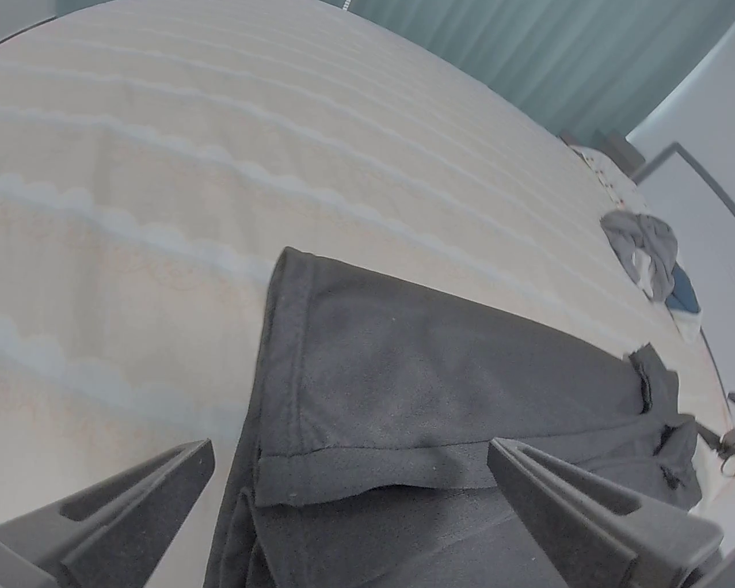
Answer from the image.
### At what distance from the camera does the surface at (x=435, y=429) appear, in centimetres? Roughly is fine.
14 centimetres

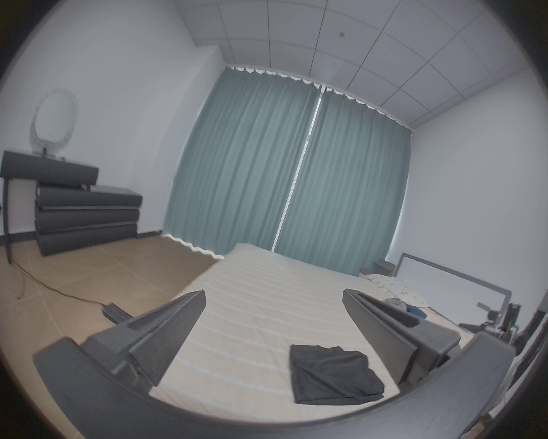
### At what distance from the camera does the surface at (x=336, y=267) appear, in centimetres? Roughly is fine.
192 centimetres

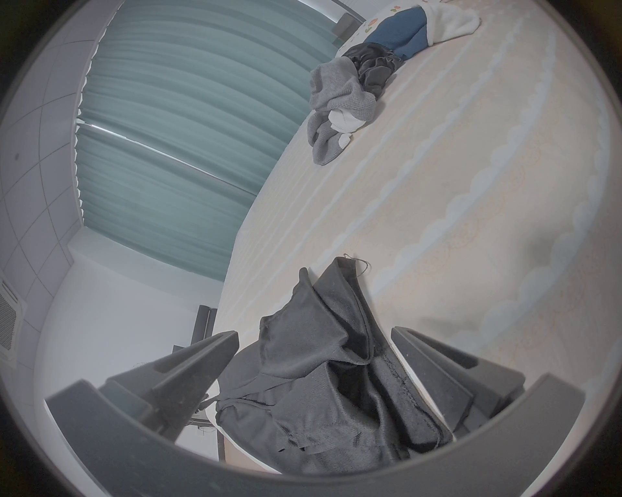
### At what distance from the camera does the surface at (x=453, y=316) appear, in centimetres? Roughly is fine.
8 centimetres

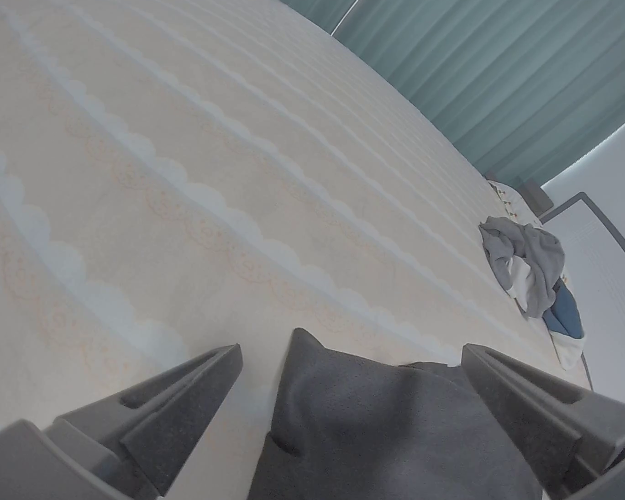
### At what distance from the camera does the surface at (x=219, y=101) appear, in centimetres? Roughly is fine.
18 centimetres

